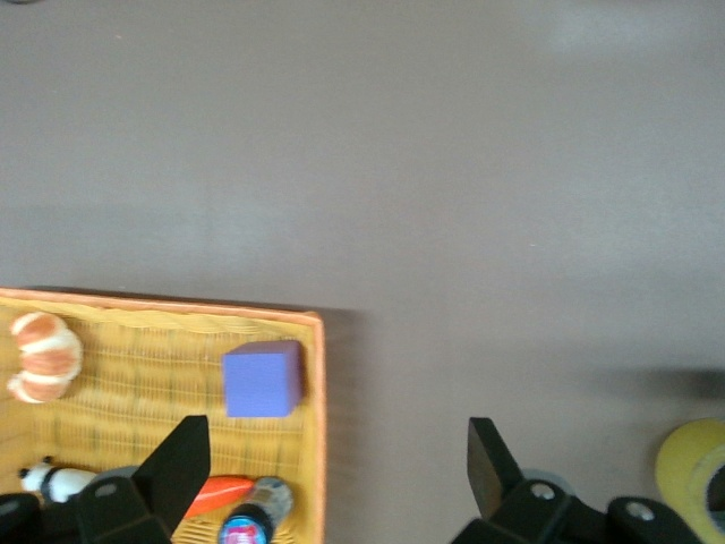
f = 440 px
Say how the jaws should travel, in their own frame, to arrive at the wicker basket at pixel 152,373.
left 0.228 meters, down 0.073 meters, forward 0.316 meters

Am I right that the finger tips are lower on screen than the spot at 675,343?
yes

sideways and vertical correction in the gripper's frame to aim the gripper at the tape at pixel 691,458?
right 0.300 meters, down 0.119 meters

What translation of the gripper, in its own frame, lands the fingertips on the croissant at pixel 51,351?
left 0.318 meters, down 0.041 meters, forward 0.285 meters

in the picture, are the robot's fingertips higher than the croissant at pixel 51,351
no

